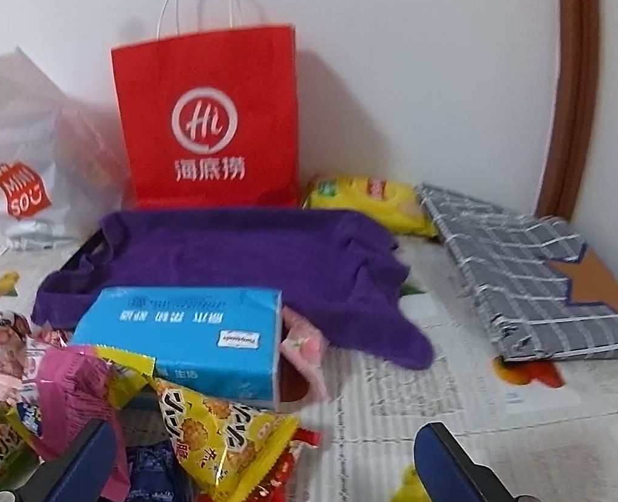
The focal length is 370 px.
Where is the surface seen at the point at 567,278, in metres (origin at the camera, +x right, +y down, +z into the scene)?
(0.339, 0.018, 0.405)

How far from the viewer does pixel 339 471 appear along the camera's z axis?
0.21 m

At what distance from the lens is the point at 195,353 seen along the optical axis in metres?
0.22

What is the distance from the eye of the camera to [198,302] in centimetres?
26.4

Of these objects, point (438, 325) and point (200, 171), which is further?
point (200, 171)

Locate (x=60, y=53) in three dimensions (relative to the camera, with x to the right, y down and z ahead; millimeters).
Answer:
(-391, -359, 463)

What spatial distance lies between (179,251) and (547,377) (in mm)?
432

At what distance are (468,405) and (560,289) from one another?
0.23 meters

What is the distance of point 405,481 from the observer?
0.20m

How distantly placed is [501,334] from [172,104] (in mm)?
442

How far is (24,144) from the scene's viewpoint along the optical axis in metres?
0.38

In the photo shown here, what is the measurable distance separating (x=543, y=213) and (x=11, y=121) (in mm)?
845

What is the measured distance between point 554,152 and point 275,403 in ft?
2.06

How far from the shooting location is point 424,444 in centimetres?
9.7

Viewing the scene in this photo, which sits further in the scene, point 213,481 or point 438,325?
point 438,325

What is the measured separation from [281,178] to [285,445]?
1.121 feet

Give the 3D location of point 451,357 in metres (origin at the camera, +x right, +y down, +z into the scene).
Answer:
(0.127, 0.088, 0.304)

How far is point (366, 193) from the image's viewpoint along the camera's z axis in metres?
0.52

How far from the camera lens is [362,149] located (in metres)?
0.58

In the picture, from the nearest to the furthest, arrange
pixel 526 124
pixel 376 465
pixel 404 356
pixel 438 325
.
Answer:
pixel 376 465 → pixel 404 356 → pixel 438 325 → pixel 526 124

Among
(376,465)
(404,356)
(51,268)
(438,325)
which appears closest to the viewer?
(376,465)

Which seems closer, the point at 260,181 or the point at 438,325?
the point at 438,325

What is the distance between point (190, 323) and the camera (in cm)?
24.5
